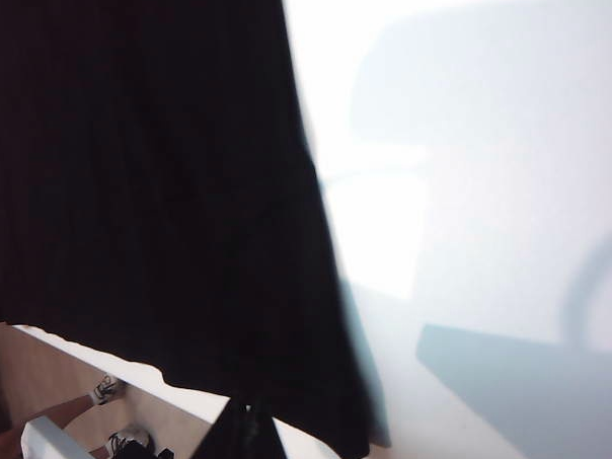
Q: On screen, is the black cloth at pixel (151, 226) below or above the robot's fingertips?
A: above
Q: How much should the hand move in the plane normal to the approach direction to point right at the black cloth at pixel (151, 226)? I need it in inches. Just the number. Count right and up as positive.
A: [-2.3, -1.0]
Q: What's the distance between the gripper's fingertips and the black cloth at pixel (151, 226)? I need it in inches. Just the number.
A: 5.3
